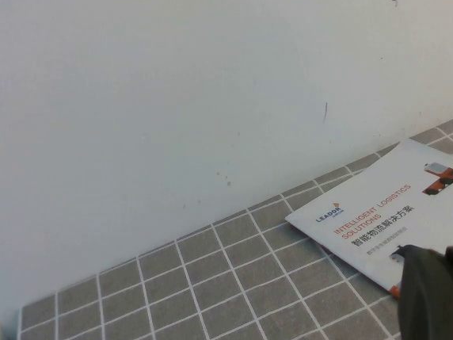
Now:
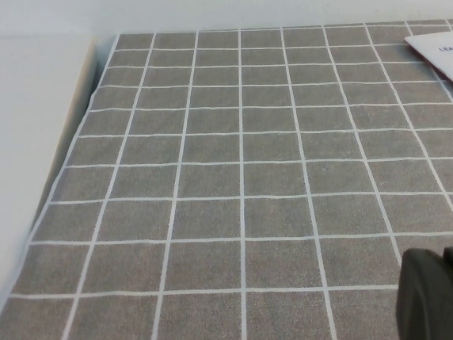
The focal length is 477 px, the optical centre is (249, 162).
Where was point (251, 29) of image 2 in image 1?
[148, 253]
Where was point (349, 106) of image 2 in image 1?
[258, 320]
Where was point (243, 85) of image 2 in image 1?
[155, 330]
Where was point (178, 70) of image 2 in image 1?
[89, 334]
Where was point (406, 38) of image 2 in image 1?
[287, 217]
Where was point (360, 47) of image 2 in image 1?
[251, 240]
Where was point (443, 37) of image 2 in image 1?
[317, 204]
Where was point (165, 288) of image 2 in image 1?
out of view
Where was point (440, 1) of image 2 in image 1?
[303, 169]
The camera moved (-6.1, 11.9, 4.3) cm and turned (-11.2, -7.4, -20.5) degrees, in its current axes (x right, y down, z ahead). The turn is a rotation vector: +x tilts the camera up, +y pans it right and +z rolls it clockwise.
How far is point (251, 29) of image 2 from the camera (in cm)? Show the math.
In image 1: (148, 253)
Lens distortion: small
With the camera's turn undone = (148, 253) rotated by (11.2, 7.4, 20.5) degrees = (202, 131)
Shift in y = 131 - 29 = 102 px
Pixels from centre = 131 - 162 = -31 px
Depth = (focal length * move down - pixels from centre * move ahead) / shift = (477 * 11.9 - (-31) * 4.3) / 102 = (5676.3 - (-133.3)) / 102 = 5809.6 / 102 = 57.0 cm
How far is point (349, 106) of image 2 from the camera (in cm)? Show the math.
In image 1: (258, 320)
Lens distortion: small
With the camera's turn undone = (258, 320) rotated by (11.2, 7.4, 20.5) degrees = (279, 228)
Shift in y = 228 - 106 = 122 px
Pixels from centre = 228 - 162 = 66 px
Depth = (focal length * move down - pixels from centre * move ahead) / shift = (477 * 11.9 - 66 * 4.3) / 122 = (5676.3 - 283.8) / 122 = 5392.5 / 122 = 44.2 cm
